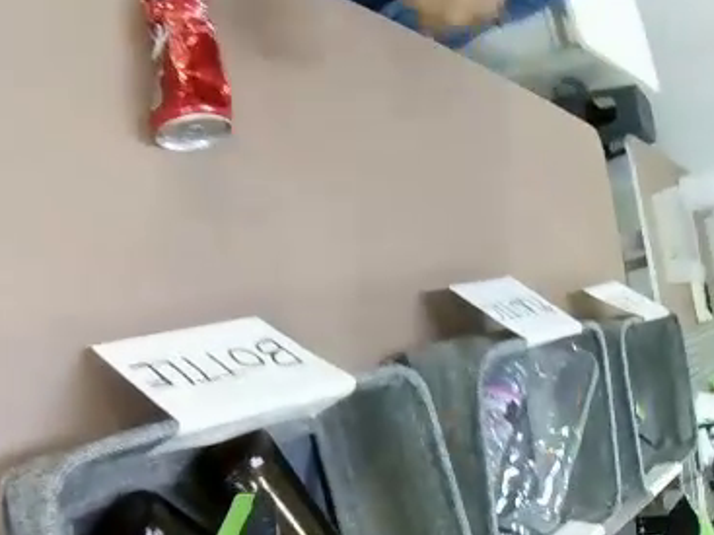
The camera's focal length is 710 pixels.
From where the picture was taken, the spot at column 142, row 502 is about 0.36 metres away.
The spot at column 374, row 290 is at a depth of 0.62 metres.
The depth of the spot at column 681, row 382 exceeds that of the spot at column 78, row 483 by 0.66 metres.
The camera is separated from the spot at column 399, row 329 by 0.63 metres.
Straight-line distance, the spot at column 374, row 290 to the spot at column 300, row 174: 0.12 metres.
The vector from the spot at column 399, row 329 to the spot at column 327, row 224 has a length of 0.12 metres.
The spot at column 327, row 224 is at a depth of 0.59 metres.
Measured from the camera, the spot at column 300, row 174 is 0.57 metres away.
